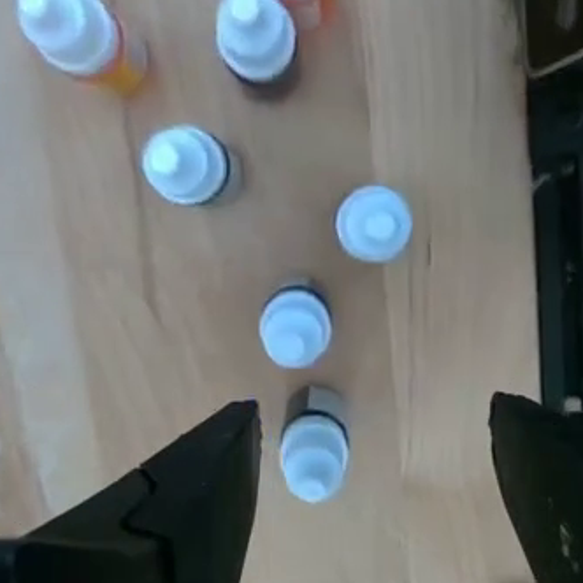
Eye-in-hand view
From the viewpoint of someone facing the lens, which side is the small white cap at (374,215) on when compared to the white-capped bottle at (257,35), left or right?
left
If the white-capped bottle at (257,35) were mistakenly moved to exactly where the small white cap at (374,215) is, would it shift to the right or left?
right
